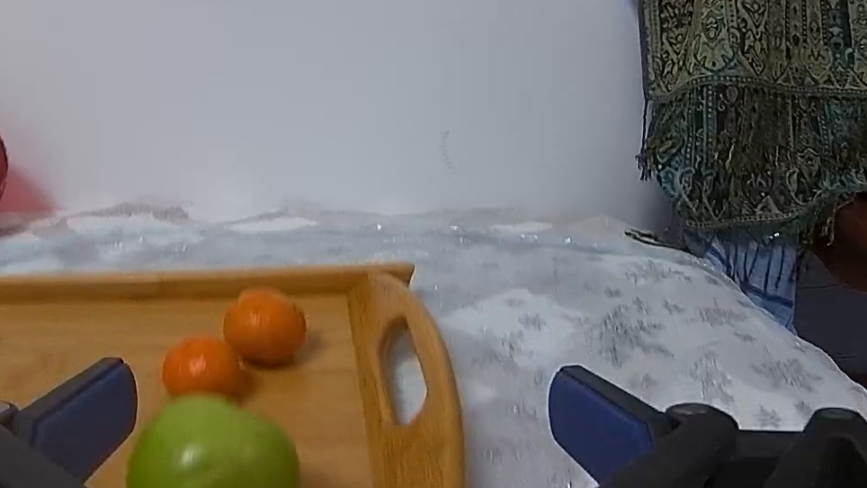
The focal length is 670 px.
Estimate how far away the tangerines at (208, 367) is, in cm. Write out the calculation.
Physical size ~ 3.9 cm
Opposite edges: (162, 364), (245, 370)
Size in the image = sqrt((245 - 162)**2 + (370 - 364)**2) = 83 px
Depth = focal length * physical size / size in the image = 670 * 3.9 / 83 = 31.5 cm
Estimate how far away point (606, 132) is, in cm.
73.5
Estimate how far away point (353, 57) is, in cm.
71.4
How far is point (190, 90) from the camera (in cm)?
72.2
